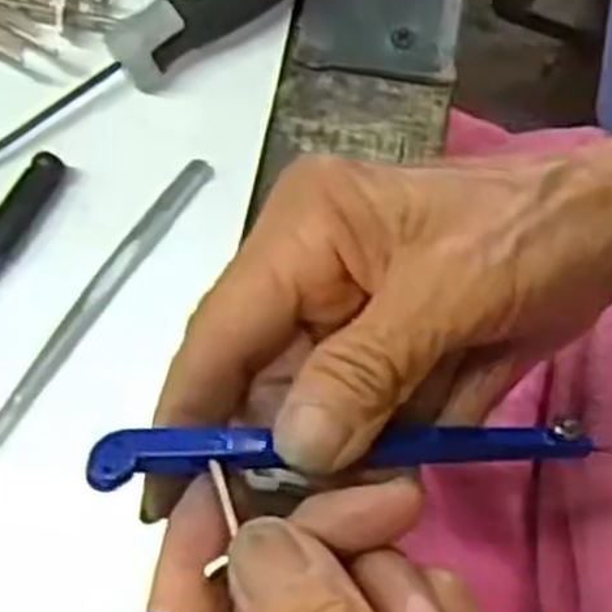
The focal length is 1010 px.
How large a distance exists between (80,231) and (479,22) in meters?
0.968

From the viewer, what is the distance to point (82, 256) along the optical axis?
0.306 metres

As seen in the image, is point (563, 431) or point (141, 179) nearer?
point (563, 431)

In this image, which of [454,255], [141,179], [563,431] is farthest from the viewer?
[141,179]

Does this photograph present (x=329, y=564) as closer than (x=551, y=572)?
Yes

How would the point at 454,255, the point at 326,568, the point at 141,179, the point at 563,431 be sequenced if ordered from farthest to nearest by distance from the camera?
the point at 141,179 → the point at 563,431 → the point at 454,255 → the point at 326,568

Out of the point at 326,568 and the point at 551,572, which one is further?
the point at 551,572

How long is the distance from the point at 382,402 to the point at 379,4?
0.545 feet

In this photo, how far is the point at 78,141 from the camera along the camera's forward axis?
0.321 meters

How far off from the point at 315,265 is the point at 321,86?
0.121 m

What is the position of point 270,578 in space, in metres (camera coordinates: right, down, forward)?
(-0.007, 0.052, 0.189)

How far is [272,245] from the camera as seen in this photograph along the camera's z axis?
0.224 metres

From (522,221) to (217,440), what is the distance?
8.1 centimetres

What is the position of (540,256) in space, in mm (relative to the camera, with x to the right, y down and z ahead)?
(51, -11, 215)

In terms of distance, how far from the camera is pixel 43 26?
339 mm

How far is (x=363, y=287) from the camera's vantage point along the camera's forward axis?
231 millimetres

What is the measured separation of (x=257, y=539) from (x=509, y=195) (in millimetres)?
93

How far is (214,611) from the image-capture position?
198 mm

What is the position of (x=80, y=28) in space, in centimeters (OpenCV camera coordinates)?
(-7.3, -9.0, 33.9)

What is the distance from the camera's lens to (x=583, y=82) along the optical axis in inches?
43.82

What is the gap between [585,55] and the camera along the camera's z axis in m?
1.108

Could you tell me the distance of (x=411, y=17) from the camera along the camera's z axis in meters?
0.330
